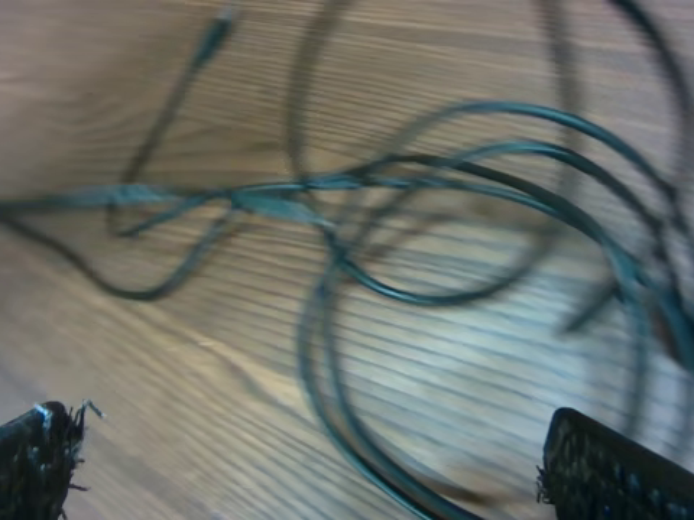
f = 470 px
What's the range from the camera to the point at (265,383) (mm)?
Roughly 235 mm from the viewpoint.

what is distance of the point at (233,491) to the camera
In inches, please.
Roughly 8.8 in.

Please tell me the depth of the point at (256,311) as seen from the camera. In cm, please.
Roughly 24.8 cm.

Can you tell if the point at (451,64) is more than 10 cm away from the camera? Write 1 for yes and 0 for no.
1

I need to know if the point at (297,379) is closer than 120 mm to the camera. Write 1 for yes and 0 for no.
0

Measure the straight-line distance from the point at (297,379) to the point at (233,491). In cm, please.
6.1 cm or so.

